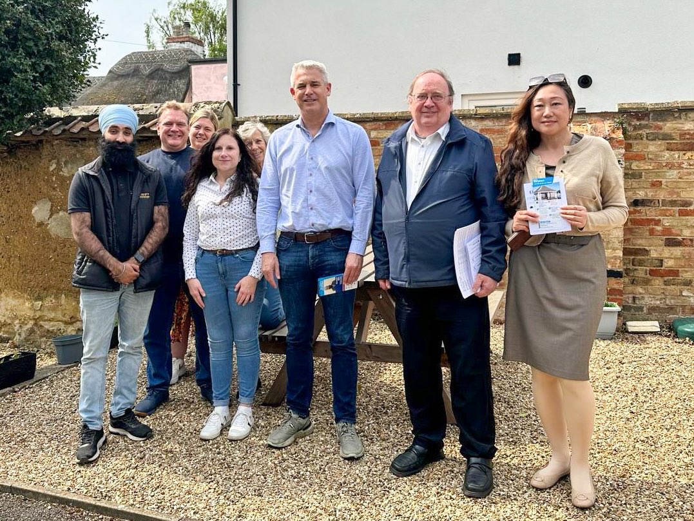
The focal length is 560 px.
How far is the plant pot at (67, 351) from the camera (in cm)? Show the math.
Opposite edges: (52, 342), (82, 342)
True span ≈ 29.4 cm
Apparent span = 82 - 52 = 30 px
Distance from the camera = focal length × true span / apparent span = 560 × 29.4 / 30 = 548.8 cm
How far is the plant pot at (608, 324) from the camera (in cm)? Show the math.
Opposite edges: (613, 306), (604, 339)
True span ≈ 34.1 cm
Apparent span = √((613 - 604)² + (339 - 306)²) = 34 px
Distance from the camera = focal length × true span / apparent span = 560 × 34.1 / 34 = 561.6 cm
